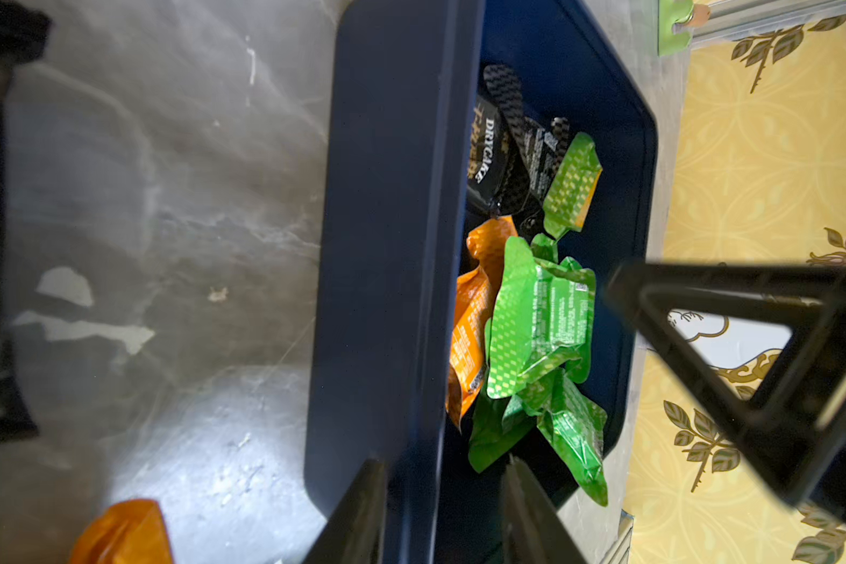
1. Should someone push the green packet at (545, 299) rightward, as the camera sees it, to bring it within the gripper's reach?
no
2. Would the green packet at (545, 299) survive a crop that discards everything to the left of the gripper?
yes
